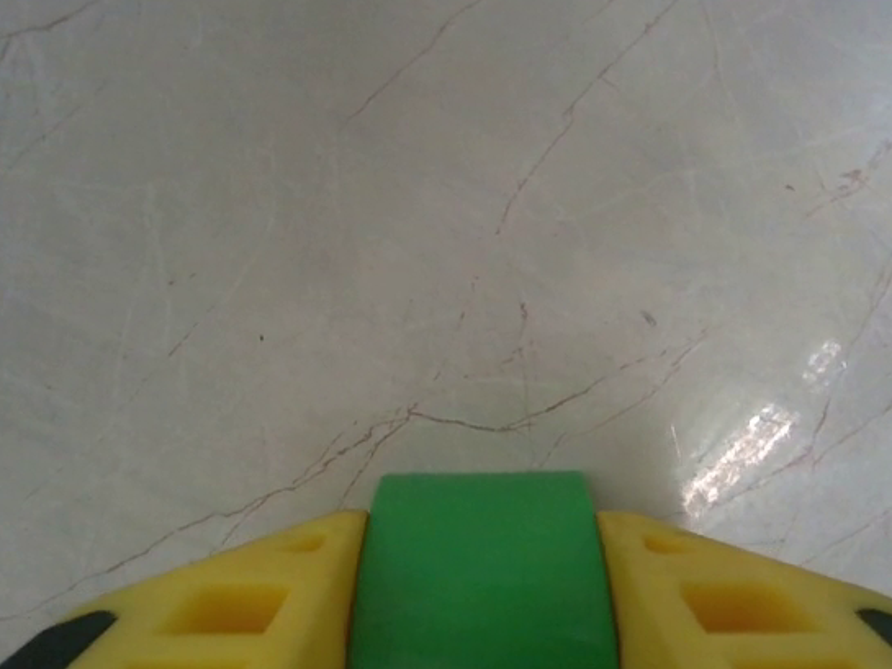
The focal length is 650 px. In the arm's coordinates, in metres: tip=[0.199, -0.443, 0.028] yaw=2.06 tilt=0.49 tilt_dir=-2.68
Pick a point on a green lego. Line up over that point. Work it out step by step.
Green lego: pixel (480, 581)
Going straight down, the gripper lands at: (483, 547)
Gap right in the image ≈ 0.000 m
Gap up in the image ≈ -0.001 m
Image right, in the arm's axes = (cos(yaw), sin(yaw)) = (cos(2.06), sin(2.06)) = (-0.470, 0.883)
Image up, in the arm's axes = (-sin(yaw), cos(yaw)) = (-0.883, -0.470)
Move = gap right × image right + gap up × image up = 0.000 × (-0.470, 0.883) + (-0.001) × (-0.883, -0.470) = (0.001, 0.000) m
New position = tip + move = (0.199, -0.443) + (0.001, 0.000) = (0.200, -0.443) m
Length of the move = √(0.001² + 0.000²) = 0.001 m
Lined up before the move (within 0.02 m)? 0.001 < 0.02, so yes
